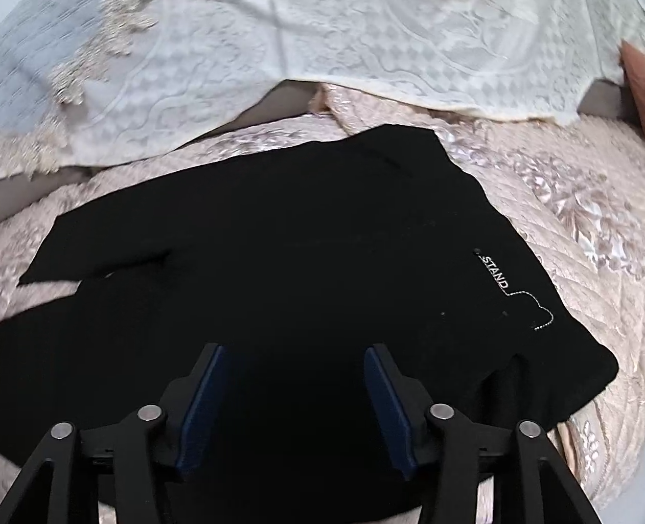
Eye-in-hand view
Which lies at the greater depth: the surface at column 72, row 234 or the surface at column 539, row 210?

Probably the surface at column 72, row 234.

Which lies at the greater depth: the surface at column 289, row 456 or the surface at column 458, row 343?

Probably the surface at column 458, row 343.

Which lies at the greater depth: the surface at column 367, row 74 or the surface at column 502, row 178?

Probably the surface at column 367, row 74.

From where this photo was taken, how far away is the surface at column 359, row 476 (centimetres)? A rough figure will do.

Depth: 13 cm.

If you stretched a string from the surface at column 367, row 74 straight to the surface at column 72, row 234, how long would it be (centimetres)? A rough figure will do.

About 53 cm apart.

